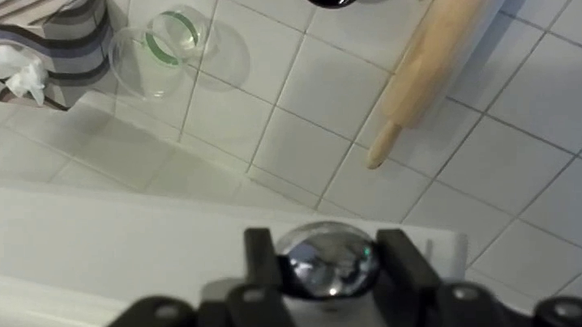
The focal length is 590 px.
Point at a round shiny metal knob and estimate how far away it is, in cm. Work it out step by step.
Location: (329, 268)
Opposite edges: (324, 220), (331, 299)
Apparent span = √((331 - 324)² + (299 - 220)²) = 79 px
True span ≈ 2.4 cm
Distance from the camera = focal length × true span / apparent span = 590 × 2.4 / 79 = 17.9 cm
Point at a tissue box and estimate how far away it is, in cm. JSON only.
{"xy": [63, 30], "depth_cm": 71.3}
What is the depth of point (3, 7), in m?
0.731
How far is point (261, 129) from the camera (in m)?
0.818
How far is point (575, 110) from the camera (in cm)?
64.1
